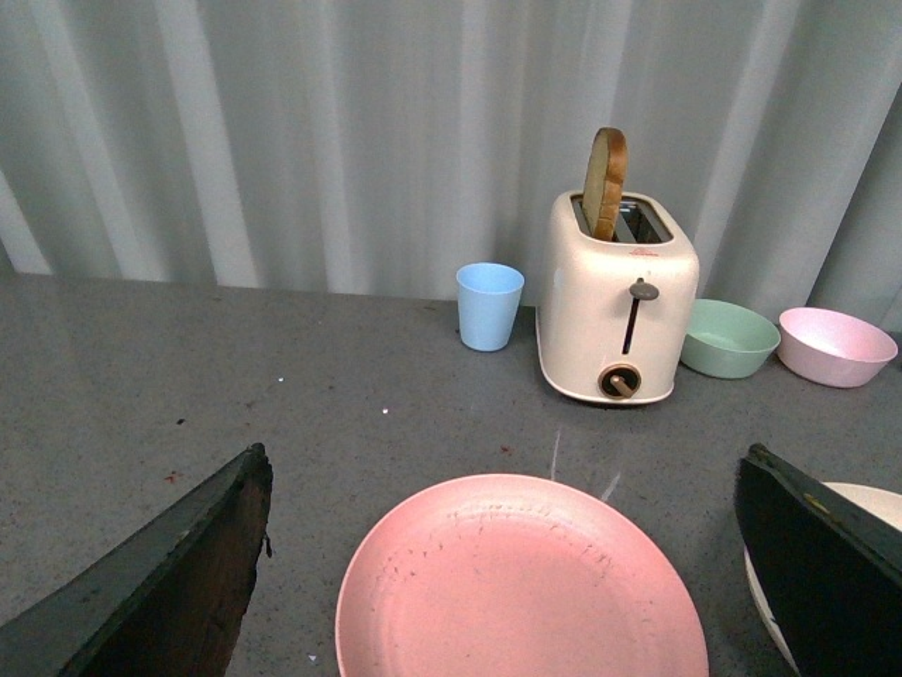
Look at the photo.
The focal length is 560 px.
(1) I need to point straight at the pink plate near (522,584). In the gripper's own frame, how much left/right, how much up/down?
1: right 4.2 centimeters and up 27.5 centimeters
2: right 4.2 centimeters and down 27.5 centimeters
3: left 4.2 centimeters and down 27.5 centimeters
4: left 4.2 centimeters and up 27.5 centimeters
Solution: 2
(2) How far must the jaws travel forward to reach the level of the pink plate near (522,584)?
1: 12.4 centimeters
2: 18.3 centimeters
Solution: 2
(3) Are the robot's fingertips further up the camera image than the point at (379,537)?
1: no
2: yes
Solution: 2
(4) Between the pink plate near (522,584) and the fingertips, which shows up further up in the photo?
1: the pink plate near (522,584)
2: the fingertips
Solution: 2
